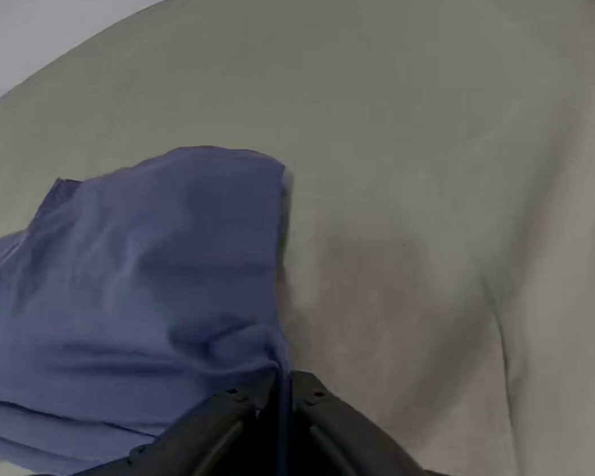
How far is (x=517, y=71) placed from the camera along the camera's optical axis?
0.636ft

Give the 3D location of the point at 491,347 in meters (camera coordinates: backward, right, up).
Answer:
(-0.113, 0.080, -0.045)

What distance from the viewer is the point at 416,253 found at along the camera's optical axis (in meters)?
0.143

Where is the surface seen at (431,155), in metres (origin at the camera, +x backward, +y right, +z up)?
(-0.170, 0.077, 0.046)

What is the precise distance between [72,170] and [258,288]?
0.231m

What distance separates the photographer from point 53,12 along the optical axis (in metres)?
0.644

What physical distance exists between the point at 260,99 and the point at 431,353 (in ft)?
0.689

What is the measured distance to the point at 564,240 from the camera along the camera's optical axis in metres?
0.125

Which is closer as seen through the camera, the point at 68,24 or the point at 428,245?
the point at 428,245

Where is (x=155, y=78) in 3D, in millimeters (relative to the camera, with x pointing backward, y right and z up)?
(-313, -159, 180)

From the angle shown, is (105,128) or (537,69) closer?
(537,69)

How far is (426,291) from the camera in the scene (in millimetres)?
133

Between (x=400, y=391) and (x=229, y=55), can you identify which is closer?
(x=400, y=391)

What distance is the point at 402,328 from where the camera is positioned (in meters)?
0.127

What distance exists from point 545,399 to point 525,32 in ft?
1.039

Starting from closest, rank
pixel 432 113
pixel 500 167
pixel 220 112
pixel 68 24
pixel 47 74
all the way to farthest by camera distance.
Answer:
pixel 500 167 → pixel 432 113 → pixel 220 112 → pixel 47 74 → pixel 68 24

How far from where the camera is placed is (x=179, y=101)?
10.40 inches

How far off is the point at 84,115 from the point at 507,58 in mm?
445

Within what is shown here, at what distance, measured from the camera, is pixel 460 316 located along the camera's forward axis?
0.404ft

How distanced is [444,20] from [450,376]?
31.8 cm

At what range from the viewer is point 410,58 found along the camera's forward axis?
0.227 metres

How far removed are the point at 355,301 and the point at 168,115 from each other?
226 millimetres

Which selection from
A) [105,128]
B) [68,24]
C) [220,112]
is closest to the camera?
[220,112]
